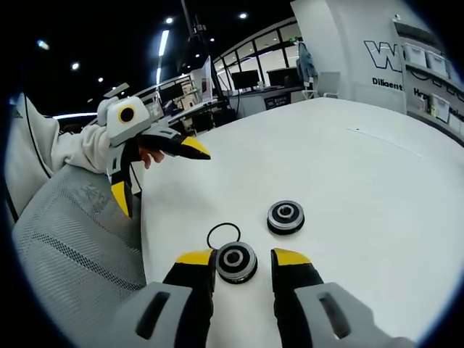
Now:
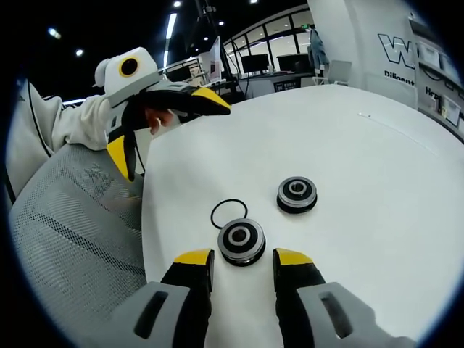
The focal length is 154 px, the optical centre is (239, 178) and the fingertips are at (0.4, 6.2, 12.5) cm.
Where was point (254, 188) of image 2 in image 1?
[246, 211]
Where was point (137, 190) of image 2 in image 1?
[134, 212]
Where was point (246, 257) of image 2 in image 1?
[240, 276]
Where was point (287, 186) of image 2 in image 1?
[276, 210]
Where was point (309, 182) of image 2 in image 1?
[296, 205]
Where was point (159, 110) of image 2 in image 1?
[151, 150]
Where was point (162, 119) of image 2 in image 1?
[154, 157]
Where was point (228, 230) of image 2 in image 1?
[223, 252]
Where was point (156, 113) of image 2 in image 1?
[148, 151]
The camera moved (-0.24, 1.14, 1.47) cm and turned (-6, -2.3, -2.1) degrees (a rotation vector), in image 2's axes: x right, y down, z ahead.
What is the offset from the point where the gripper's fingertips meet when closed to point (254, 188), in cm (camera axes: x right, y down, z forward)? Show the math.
In image 1: (246, 211)
Lens distortion: small
With the camera's turn undone = (246, 211) rotated by (6, 2.3, 2.1) degrees = (251, 195)
Shift in y = 195 − 188 = 7 px, too small to triangulate
Depth ≈ 19.1 cm
Right of the camera = (x − centre x) × depth / focal length = (254 − 239) × 19.1 / 154 = 1.9 cm
Down from the camera = (y − centre y) × depth / focal length = (188 − 178) × 19.1 / 154 = 1.2 cm
From the fingertips = (right, down, depth) − fingertips = (1.9, 1.2, 19.1) − (0.4, 6.2, 12.5) = (1.5, -5.0, 6.6) cm
Is that point where the fingertips would close? no
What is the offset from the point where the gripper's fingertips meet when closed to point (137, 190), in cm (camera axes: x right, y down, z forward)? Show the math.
In image 1: (134, 212)
Lens distortion: too large to triangulate
Depth ≈ 25.8 cm
Right of the camera ≈ -20.4 cm
Down from the camera ≈ 2.4 cm
From the fingertips = (right, down, depth) − fingertips = (-20.4, 2.4, 25.8) − (0.4, 6.2, 12.5) = (-20.8, -3.8, 13.3) cm
Is that point where the fingertips would close? no
